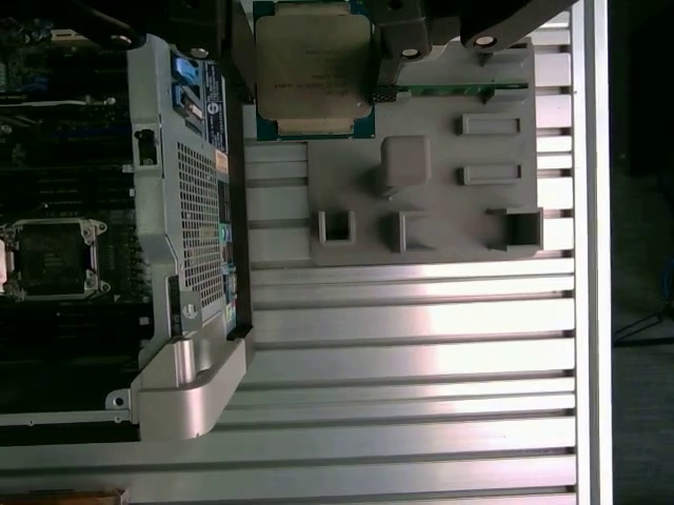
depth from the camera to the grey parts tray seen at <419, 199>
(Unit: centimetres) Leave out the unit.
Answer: 39.8
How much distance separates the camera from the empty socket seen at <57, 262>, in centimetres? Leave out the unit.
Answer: 38.0
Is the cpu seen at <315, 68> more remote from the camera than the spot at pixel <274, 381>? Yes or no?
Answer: No.
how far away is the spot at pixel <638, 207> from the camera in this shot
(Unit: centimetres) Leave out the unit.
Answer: 124.3
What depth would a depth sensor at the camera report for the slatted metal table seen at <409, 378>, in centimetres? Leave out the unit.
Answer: 41.3
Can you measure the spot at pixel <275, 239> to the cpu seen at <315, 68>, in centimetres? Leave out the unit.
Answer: 26.4
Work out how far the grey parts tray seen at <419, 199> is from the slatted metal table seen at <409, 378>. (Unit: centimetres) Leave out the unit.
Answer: 17.6
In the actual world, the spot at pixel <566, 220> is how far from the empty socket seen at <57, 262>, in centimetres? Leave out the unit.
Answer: 48.4
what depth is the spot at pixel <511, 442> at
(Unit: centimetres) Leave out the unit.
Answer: 41.8
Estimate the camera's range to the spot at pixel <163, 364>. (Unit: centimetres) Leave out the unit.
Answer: 23.9
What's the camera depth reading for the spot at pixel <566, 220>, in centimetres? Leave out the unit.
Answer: 40.8
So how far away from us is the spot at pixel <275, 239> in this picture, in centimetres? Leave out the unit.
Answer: 40.5
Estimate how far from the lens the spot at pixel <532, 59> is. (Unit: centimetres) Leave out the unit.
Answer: 39.2
